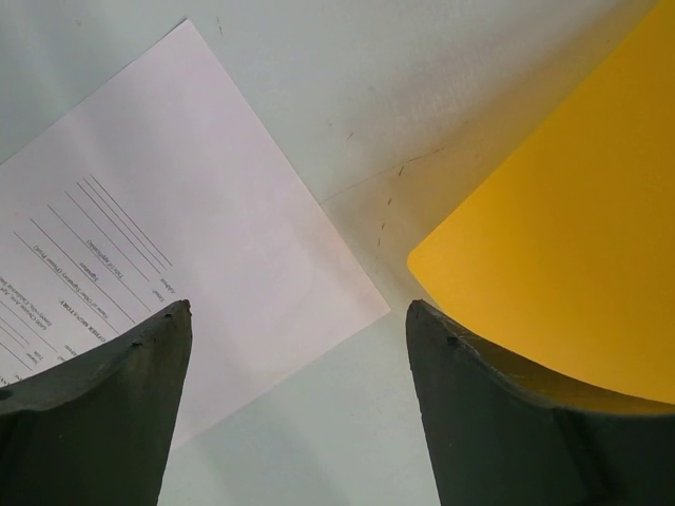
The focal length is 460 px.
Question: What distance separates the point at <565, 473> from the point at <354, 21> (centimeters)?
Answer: about 23.4 cm

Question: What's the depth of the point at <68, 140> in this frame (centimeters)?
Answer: about 23.3 cm

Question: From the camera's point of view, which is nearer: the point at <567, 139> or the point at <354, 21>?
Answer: the point at <354, 21>

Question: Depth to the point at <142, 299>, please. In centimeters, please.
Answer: about 27.3 cm

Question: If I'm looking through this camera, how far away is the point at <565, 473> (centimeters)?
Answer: about 6.3 cm

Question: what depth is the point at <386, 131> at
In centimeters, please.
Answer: about 26.4 cm

